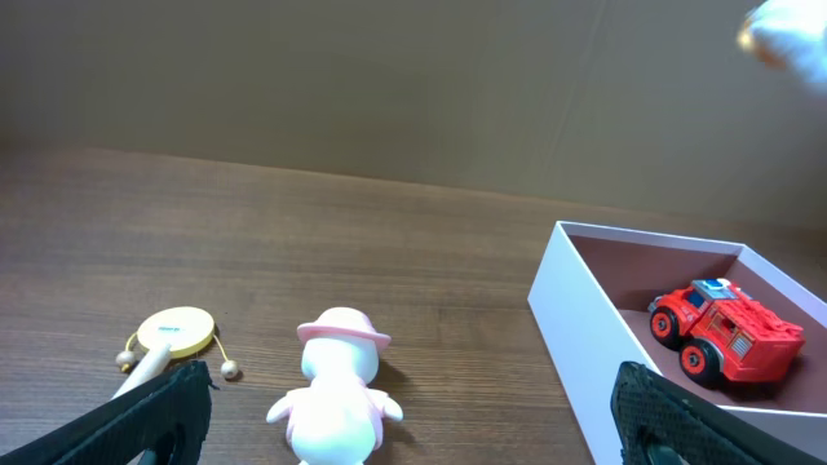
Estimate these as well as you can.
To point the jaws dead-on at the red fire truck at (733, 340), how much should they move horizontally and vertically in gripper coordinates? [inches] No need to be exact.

right 10 inches, then down 6 inches

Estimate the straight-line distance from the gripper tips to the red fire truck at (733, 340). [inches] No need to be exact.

~13 inches

